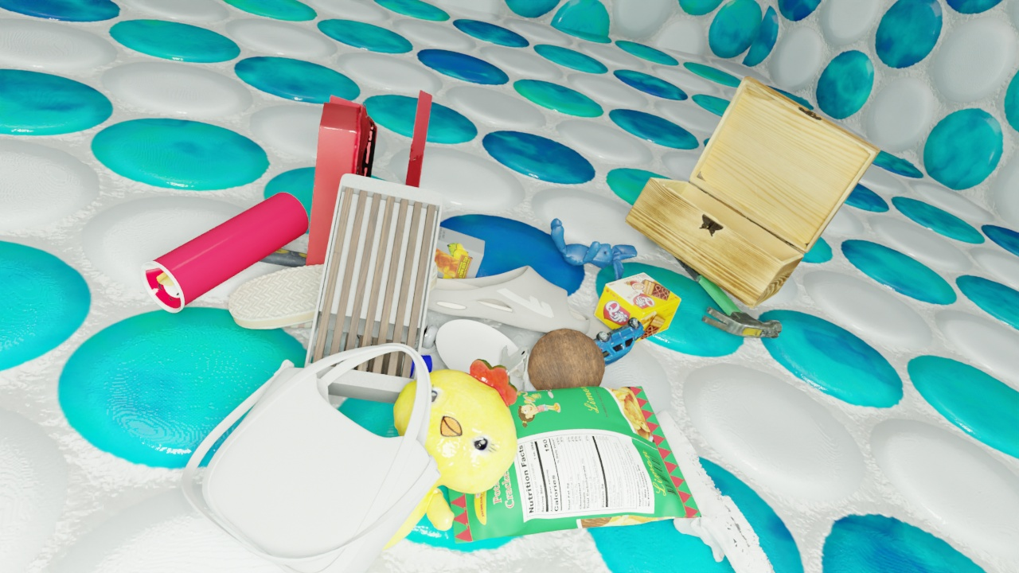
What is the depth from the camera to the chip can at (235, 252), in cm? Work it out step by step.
Edge pixels: (149, 294), (302, 205)
True span across the view: about 23.0 cm
Apparent span = sqrt((302 - 149)^2 + (294 - 205)^2) = 177 px
Focal length: about 730 px
Distance from the camera = focal length * true span / apparent span = 730 * 23.0 / 177 = 94.9 cm
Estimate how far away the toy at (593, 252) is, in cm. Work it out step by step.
Edge pixels: (550, 224), (636, 255)
True span across the view: about 15.8 cm
Apparent span = sqrt((636 - 550)^2 + (255 - 224)^2) = 91 px
Distance from the camera = focal length * true span / apparent span = 730 * 15.8 / 91 = 126.7 cm
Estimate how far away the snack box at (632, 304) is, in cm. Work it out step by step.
Edge pixels: (603, 289), (672, 320)
True span across the view: about 11.9 cm
Apparent span = sqrt((672 - 603)^2 + (320 - 289)^2) = 76 px
Distance from the camera = focal length * true span / apparent span = 730 * 11.9 / 76 = 114.3 cm
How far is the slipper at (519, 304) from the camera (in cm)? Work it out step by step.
Edge pixels: (430, 290), (590, 320)
True span across the view: about 23.4 cm
Apparent span = sqrt((590 - 430)^2 + (320 - 290)^2) = 163 px
Distance from the camera = focal length * true span / apparent span = 730 * 23.4 / 163 = 104.8 cm
